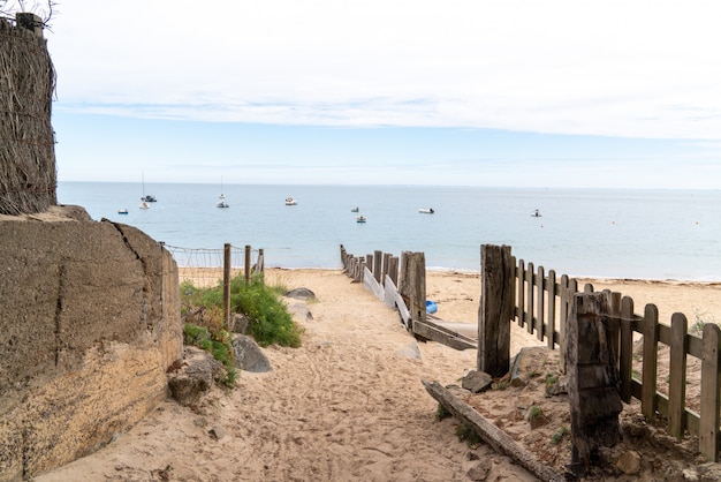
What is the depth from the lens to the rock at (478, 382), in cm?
660.2
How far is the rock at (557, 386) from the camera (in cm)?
545.3
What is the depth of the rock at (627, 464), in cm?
405.9
